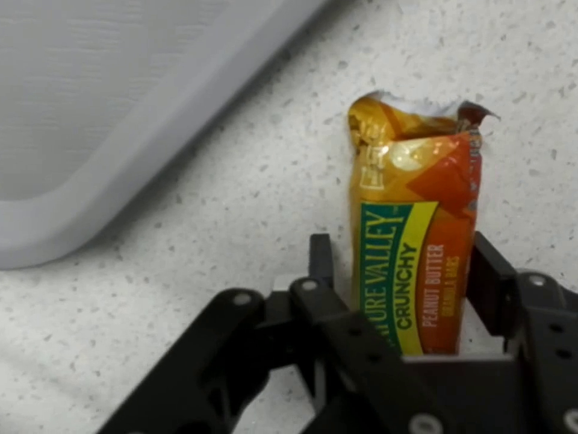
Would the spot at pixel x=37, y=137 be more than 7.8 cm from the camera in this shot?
yes

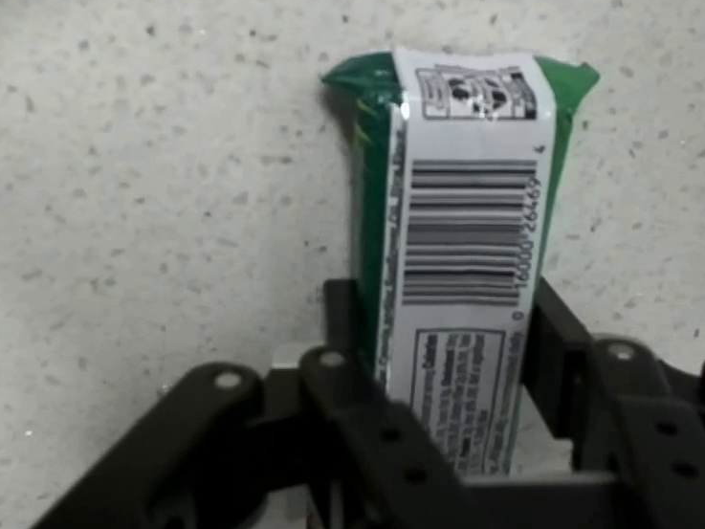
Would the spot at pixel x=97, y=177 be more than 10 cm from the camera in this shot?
yes

